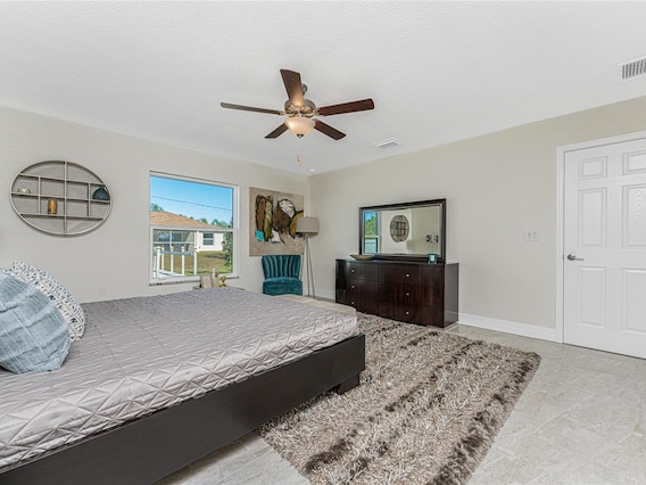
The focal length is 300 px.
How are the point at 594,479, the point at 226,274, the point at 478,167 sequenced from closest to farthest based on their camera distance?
the point at 594,479
the point at 478,167
the point at 226,274

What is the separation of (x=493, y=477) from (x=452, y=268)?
2781mm

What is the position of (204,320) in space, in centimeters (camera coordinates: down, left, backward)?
(54, 82, -210)

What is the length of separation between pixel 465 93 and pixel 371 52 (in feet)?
3.72

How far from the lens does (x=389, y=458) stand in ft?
4.91

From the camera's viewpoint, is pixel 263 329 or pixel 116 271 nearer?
pixel 263 329

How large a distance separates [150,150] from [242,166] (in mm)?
1383

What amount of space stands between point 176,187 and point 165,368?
12.4 ft

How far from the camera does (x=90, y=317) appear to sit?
2.25 metres

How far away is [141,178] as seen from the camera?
4.11 m

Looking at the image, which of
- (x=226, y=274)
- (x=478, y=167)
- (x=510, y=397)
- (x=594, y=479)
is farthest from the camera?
(x=226, y=274)

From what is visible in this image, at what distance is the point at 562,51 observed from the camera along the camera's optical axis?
212cm

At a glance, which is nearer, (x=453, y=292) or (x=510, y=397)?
(x=510, y=397)

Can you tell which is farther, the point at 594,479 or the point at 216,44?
the point at 216,44

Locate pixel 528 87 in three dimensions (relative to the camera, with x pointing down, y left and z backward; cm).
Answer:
(-141, -186, -261)

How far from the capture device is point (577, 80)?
2.47m

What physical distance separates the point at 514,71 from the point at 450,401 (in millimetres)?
2617

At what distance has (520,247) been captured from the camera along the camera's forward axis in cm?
350

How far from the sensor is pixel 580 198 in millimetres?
3068

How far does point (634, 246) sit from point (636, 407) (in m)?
1.65

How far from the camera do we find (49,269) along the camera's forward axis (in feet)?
11.5

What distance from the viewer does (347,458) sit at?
59.3 inches

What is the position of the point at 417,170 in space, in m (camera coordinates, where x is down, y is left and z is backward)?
(-1.10, -1.46, -4.48)
